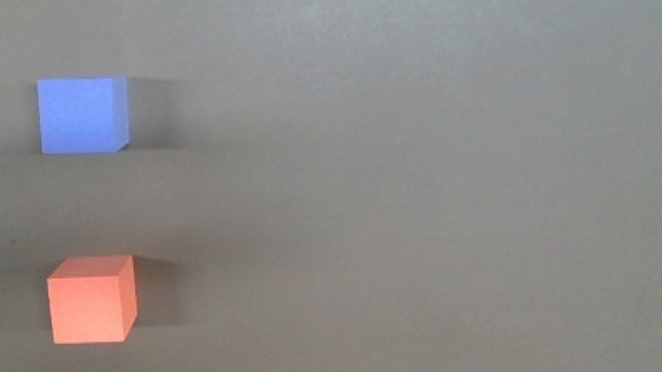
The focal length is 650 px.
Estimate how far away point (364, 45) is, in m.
0.561
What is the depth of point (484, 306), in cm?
61.0
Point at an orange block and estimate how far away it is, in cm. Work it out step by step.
Location: (89, 291)
Edges: (51, 301), (136, 298)
Size in pixels = √((136 - 51)² + (301 - 298)²) = 85 px
Real size ≈ 7.4 cm
Distance from the camera = focal length · real size / size in pixels = 650 · 7.4 / 85 = 56.6 cm
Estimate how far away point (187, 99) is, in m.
0.573
